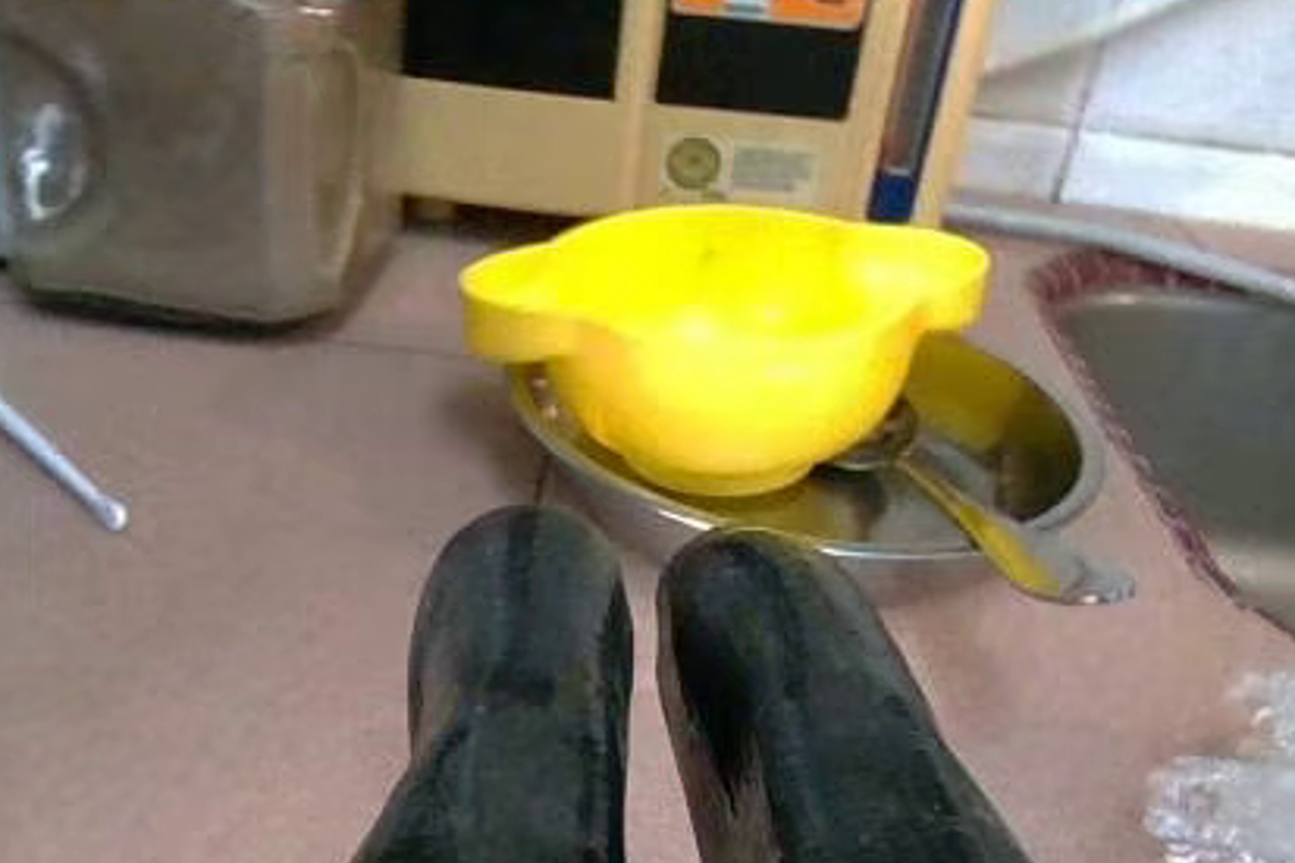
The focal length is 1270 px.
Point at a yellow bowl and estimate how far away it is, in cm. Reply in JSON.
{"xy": [729, 343], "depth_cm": 29.8}
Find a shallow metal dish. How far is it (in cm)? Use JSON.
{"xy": [1014, 447], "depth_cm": 35.8}
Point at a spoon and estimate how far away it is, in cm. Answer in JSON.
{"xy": [1042, 563], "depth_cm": 27.4}
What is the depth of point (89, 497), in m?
0.318
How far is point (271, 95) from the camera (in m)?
0.355
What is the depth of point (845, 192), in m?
0.462
